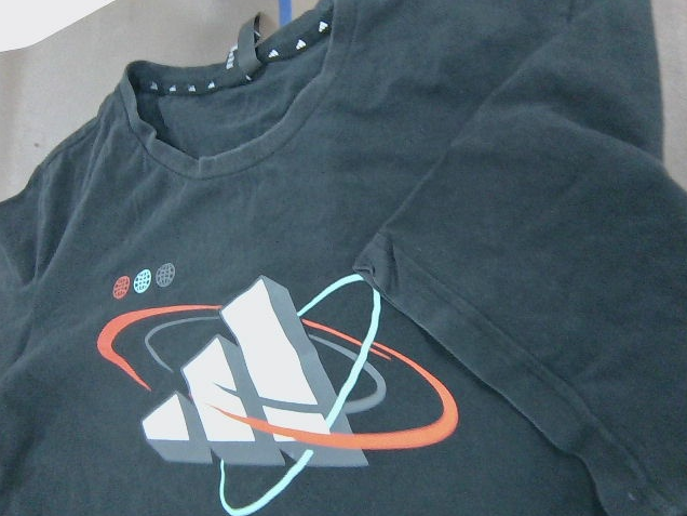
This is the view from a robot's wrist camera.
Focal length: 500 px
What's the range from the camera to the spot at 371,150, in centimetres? roughly 29.7 cm
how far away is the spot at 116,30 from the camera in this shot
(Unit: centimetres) roughly 43.4 cm
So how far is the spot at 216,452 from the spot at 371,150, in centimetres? roughly 20.9 cm
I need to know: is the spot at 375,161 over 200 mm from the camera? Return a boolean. true
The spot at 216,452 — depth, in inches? roughly 12.3 in
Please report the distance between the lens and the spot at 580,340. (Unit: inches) roughly 8.7 in
